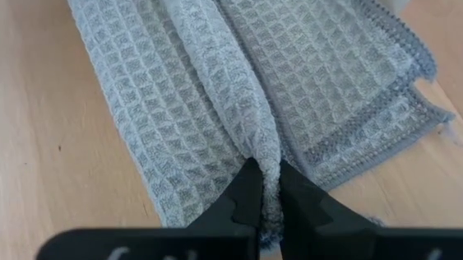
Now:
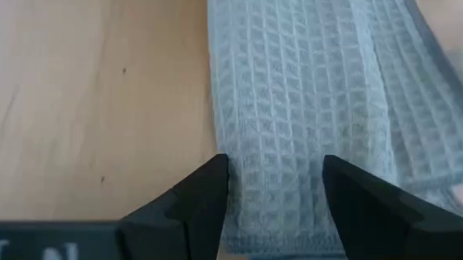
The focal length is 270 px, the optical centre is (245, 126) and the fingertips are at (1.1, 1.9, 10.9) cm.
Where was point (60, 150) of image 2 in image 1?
[39, 237]
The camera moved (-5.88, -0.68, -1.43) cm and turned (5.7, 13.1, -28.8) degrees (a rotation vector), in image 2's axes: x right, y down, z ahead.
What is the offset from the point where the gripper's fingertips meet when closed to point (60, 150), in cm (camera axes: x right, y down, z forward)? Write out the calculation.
In image 1: (39, 237)
Lens distortion: small
With the camera's turn undone = (39, 237) rotated by (-5.7, -13.1, 28.8) degrees = (-139, 135)
Disparity in x = -139 − 60 = -199 px
Pixels from centre = -139 − 245 = -384 px
Depth = (focal length × move right − pixels from centre × move ahead) / disparity = (270 × (-5.88) − (-384) × (-1.43)) / (-199) = (-1587.6 − 549.12) / (-199) = -2136.72 / (-199) = 10.7 cm
Right of the camera = (x − centre x) × depth / focal length = (60 − 245) × 10.7 / 270 = -7.3 cm
Down from the camera = (y − centre y) × depth / focal length = (150 − 126) × 10.7 / 270 = 1.0 cm
Offset = (right, down, depth) − fingertips = (-7.3, 1.0, 10.7) − (1.1, 1.9, 10.9) = (-8.4, -0.9, -0.2) cm
Between the fingers? no
